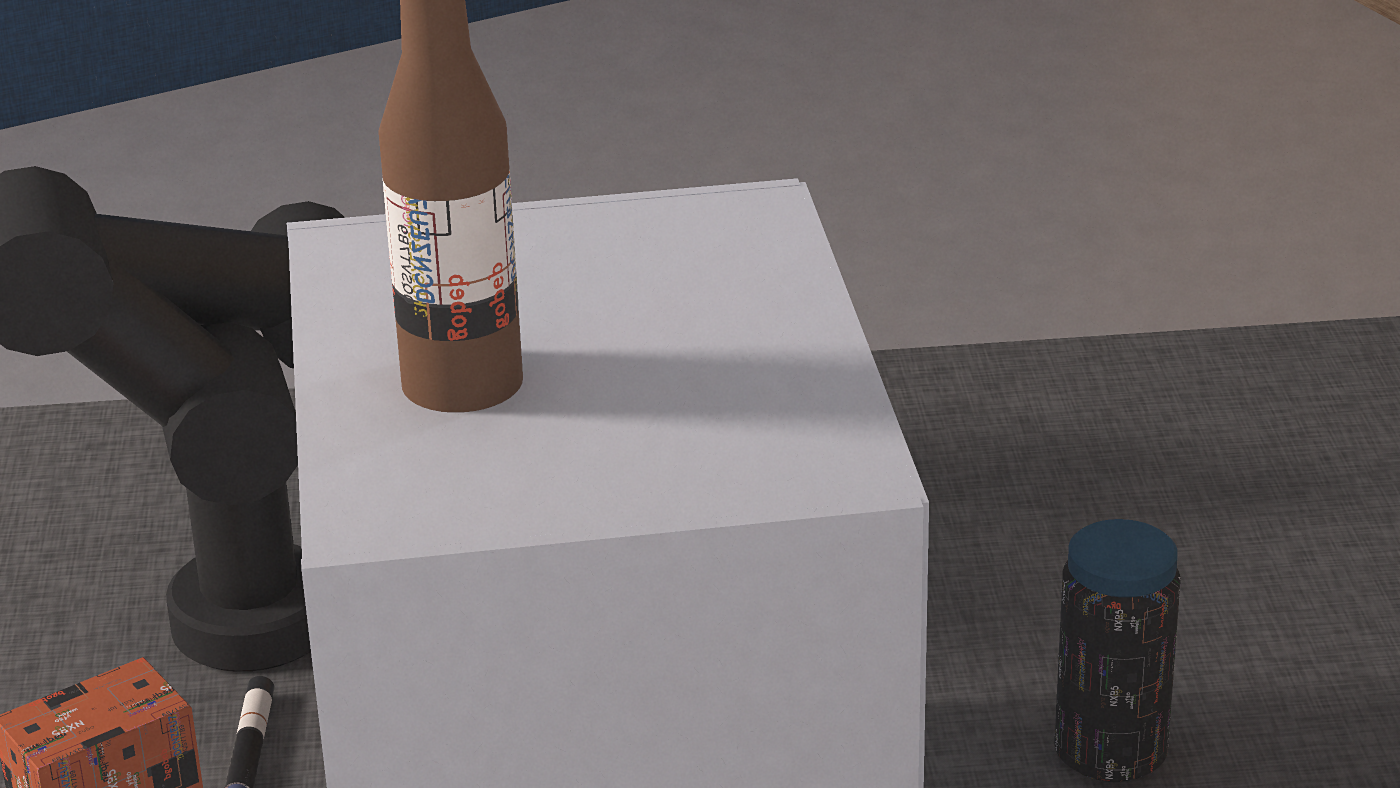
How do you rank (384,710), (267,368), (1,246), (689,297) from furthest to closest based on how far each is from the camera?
(267,368)
(1,246)
(689,297)
(384,710)

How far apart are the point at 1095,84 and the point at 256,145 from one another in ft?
4.38

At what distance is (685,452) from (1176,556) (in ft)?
1.36

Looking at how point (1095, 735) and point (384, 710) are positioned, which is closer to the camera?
point (384, 710)

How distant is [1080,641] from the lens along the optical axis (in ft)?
5.50

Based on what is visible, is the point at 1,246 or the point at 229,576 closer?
the point at 1,246

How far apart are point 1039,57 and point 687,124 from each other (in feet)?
2.02

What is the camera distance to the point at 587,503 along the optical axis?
1329mm

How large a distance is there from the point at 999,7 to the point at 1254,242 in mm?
908

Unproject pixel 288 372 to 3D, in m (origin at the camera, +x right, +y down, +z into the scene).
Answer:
(-0.557, -0.029, 3.914)

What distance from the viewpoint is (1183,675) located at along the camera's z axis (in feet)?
5.95

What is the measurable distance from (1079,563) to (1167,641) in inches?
2.87

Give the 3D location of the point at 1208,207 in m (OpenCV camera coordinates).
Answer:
(0.749, -0.275, 4.259)

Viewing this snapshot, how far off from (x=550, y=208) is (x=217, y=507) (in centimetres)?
35.2

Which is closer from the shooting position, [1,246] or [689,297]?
[689,297]

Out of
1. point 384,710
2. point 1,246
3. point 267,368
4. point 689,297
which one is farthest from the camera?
point 267,368

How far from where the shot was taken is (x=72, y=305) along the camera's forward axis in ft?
5.53

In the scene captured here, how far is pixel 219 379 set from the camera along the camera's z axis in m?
1.75

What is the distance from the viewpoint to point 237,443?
1760 millimetres

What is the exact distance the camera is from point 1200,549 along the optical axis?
1931mm

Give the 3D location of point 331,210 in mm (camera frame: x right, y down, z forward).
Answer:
(-244, -121, 1911)

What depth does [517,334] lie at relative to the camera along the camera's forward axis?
140.6cm

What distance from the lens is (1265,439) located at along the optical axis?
204.7cm
